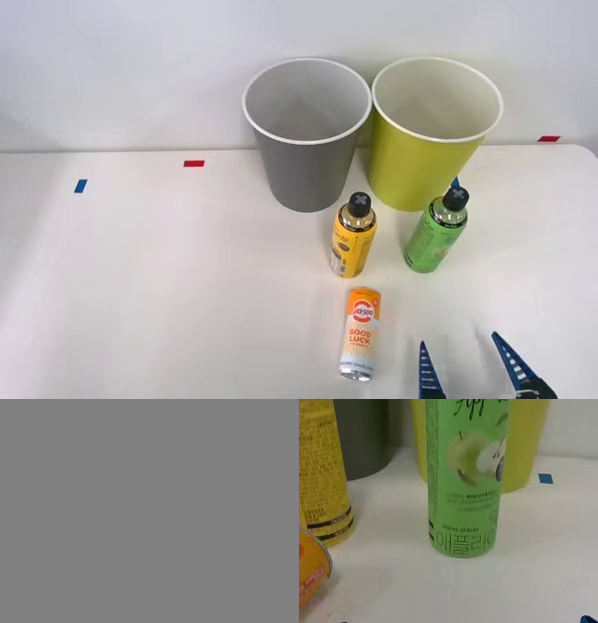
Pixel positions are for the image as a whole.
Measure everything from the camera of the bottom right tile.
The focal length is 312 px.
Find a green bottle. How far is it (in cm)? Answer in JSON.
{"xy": [468, 434], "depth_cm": 21.5}
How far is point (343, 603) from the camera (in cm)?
22.5
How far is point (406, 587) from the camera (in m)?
0.243
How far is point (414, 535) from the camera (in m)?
0.304
